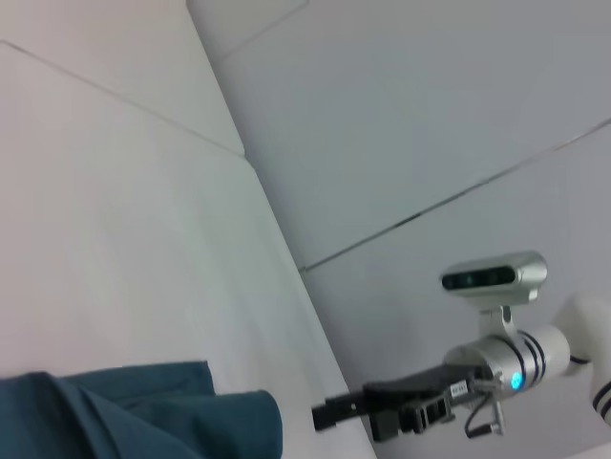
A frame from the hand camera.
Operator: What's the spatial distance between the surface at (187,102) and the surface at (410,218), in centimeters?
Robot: I'd say 36 cm.
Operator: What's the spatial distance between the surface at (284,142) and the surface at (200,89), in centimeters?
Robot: I'd say 16 cm.
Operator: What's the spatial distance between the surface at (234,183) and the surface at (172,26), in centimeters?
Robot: I'd say 27 cm.
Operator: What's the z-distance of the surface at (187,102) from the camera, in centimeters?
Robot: About 80 cm from the camera.
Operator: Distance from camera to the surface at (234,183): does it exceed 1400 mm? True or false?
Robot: false
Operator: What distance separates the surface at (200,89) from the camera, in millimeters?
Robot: Roughly 877 mm from the viewpoint.
